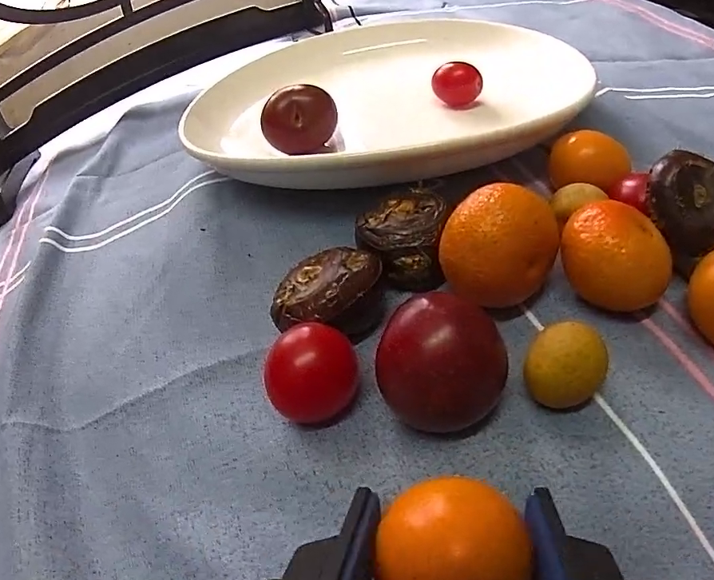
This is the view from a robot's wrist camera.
The estimated depth of the orange fruit at pixel <452, 556> from the camera is 8.5 centimeters.
Between the surface at <162, 254> and the surface at <216, 556>, the one lying at greater depth is the surface at <162, 254>.
The 3D distance between the surface at <162, 254> and the surface at <533, 378> comes to 19.0 centimeters.
The nearer to the camera, of the surface at <625, 478> and the blue cloth at pixel <99, 496>, is the surface at <625, 478>.
The direct distance between the blue cloth at pixel <99, 496> and the surface at <216, 556> works out to 5.6 centimeters.
